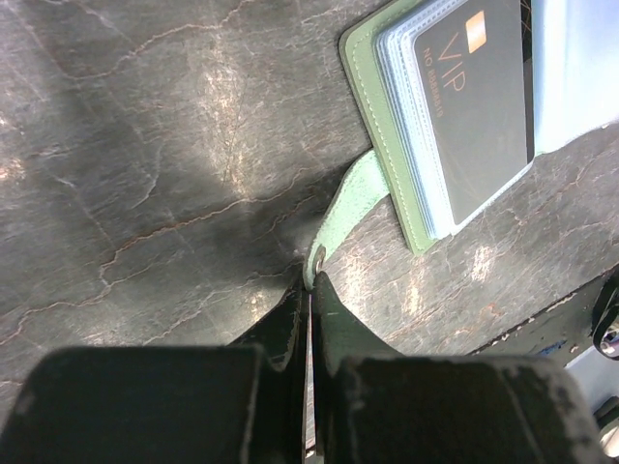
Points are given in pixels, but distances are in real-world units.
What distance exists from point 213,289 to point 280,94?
0.069m

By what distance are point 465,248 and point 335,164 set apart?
0.106m

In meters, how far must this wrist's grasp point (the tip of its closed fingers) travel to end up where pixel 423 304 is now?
0.086

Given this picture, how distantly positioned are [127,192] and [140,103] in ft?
0.080

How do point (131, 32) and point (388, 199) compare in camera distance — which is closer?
point (131, 32)

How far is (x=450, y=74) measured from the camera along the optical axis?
130 millimetres

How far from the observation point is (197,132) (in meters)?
0.106

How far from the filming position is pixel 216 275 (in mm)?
130

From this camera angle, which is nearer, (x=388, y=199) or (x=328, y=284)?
(x=328, y=284)

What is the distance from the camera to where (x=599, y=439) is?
0.030 m

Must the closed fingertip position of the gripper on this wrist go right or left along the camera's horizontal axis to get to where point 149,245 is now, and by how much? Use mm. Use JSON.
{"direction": "left", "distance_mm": 48}

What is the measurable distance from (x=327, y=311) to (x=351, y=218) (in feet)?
0.180

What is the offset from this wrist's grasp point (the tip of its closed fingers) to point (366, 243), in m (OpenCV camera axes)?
(0.024, -0.015, 0.012)

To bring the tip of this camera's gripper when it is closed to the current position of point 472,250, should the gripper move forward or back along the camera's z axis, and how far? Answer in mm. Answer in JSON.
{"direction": "forward", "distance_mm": 59}

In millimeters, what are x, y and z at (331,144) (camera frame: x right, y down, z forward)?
(5, -31, 131)

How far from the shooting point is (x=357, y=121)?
13.2 centimetres

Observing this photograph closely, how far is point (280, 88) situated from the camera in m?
0.113

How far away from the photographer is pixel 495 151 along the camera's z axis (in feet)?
0.527

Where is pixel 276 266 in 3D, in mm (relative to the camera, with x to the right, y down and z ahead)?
(-15, 12, 142)

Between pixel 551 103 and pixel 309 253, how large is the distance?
0.127m

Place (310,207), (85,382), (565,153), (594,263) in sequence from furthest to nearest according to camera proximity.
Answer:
(594,263), (565,153), (310,207), (85,382)

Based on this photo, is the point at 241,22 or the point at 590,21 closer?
the point at 241,22

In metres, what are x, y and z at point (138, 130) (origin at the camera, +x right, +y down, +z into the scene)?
(-0.046, -0.027, 0.098)

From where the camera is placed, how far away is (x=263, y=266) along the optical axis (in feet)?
0.456

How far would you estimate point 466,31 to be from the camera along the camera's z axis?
12.5cm

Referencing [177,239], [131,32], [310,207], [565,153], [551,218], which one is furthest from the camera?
[551,218]
